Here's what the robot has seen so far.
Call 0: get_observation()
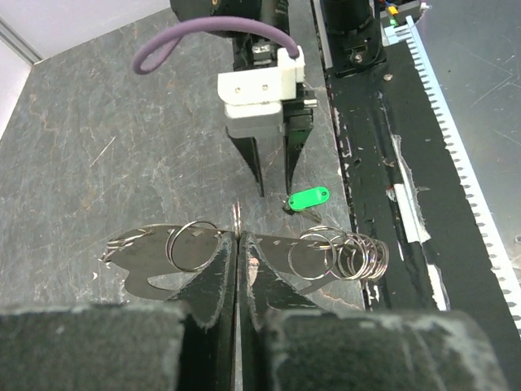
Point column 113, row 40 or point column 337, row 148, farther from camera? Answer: Point column 113, row 40.
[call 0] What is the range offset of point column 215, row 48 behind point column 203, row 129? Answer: 9.1 centimeters.
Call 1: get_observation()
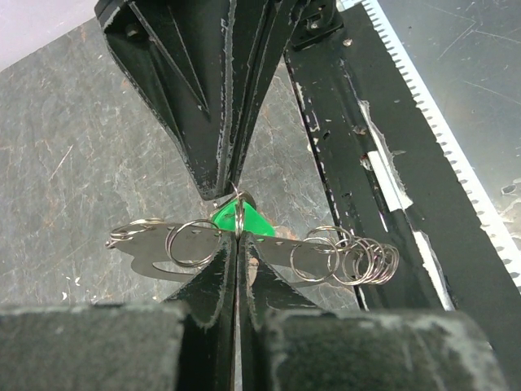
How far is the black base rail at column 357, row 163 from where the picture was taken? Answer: 37.0 centimeters.
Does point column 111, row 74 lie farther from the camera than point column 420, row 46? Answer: Yes.
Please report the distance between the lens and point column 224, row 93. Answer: 12.3 centimeters.
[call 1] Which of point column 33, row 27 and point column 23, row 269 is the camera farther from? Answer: Point column 33, row 27.
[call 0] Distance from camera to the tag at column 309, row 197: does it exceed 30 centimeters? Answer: Yes.
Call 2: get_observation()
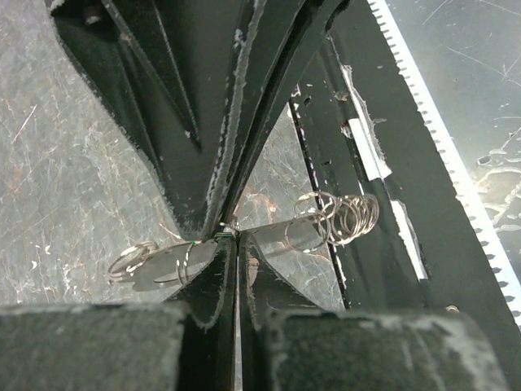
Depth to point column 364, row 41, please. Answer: 38.7 centimeters.
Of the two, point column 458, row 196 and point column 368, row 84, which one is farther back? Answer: Point column 368, row 84.
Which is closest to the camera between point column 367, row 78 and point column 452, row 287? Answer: Point column 452, row 287.
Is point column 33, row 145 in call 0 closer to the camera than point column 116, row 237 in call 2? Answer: No.
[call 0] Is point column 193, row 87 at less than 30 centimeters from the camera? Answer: No.
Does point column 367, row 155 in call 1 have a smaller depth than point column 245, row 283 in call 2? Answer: No.
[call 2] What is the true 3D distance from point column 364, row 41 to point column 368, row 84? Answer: 5.7 centimeters.
